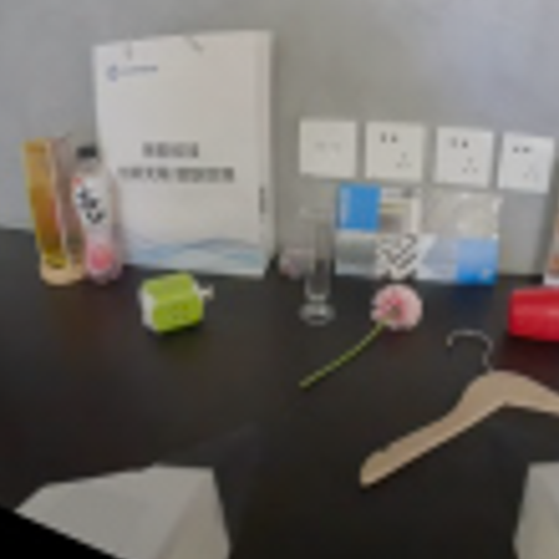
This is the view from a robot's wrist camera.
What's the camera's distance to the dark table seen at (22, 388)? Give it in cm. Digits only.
43.6
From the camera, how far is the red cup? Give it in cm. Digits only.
45.6
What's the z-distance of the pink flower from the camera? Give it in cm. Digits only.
54.6
